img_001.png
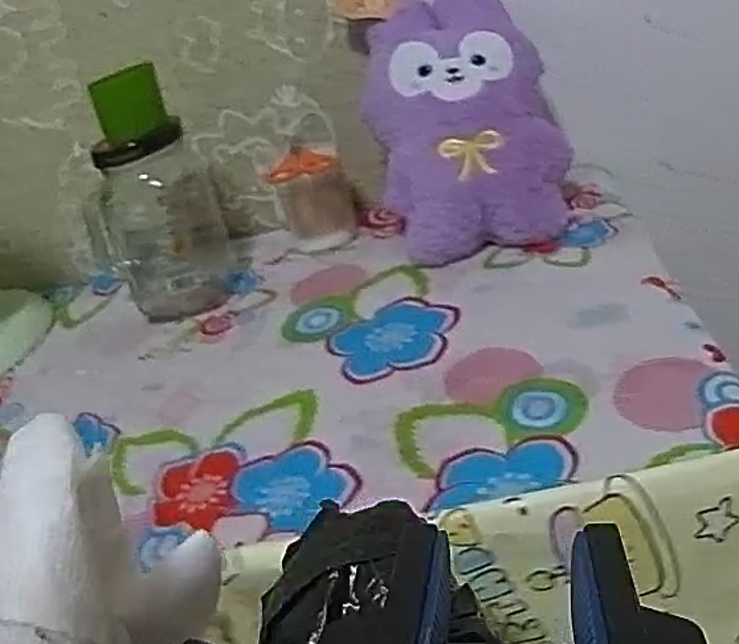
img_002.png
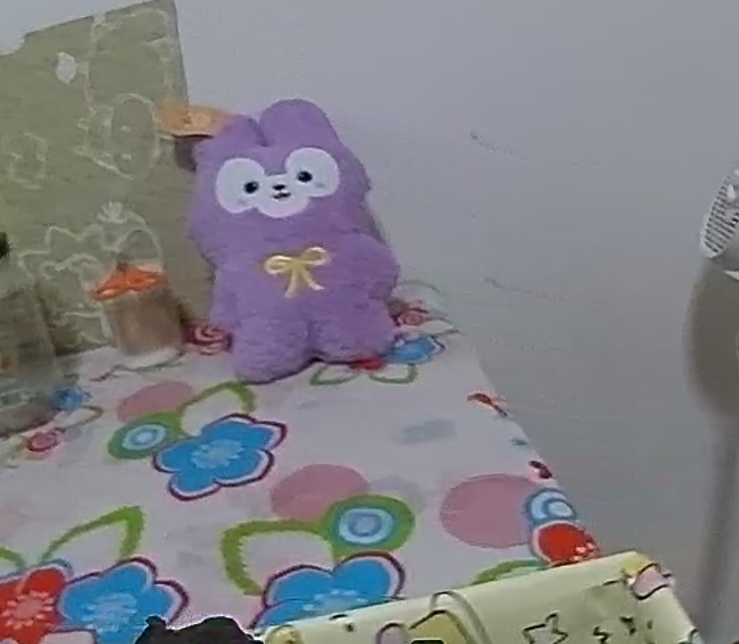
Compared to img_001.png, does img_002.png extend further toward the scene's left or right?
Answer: right
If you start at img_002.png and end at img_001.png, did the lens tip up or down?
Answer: down
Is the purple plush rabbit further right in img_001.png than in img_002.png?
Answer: yes
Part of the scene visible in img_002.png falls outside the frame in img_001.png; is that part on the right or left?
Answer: right
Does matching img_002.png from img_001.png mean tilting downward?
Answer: no
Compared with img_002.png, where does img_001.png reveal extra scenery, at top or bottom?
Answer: bottom
